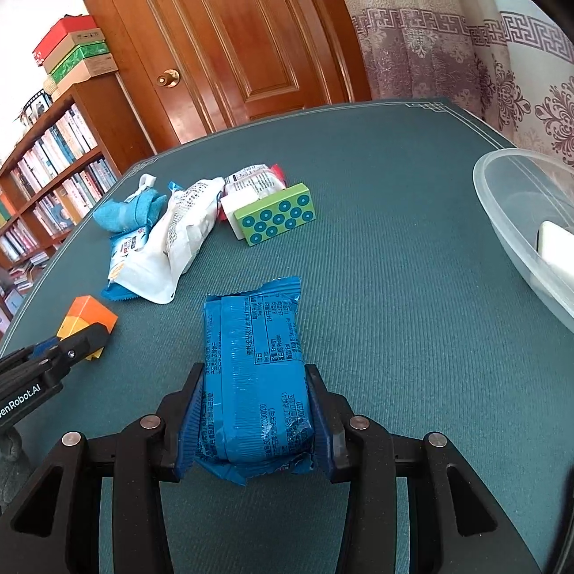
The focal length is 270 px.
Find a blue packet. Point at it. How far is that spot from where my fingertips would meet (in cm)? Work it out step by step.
Where the fingertips would meet: pixel (256, 374), depth ≈ 12.9 cm
Blue packet: pixel (256, 429), depth ≈ 8.9 cm
Forward = object depth - fingertip depth = 8.9 - 12.9 = -4.0 cm
Right of the fingertips ≈ 0.0 cm
Down from the fingertips ≈ 1.0 cm
Total distance = √(forward² + right² + down²) = √((-4.0)² + 0.0² + 1.0²) = 4.1 cm
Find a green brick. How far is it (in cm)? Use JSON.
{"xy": [285, 210], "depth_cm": 19.9}
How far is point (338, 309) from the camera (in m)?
0.151
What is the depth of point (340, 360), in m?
0.132
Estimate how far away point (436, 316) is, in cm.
12.5
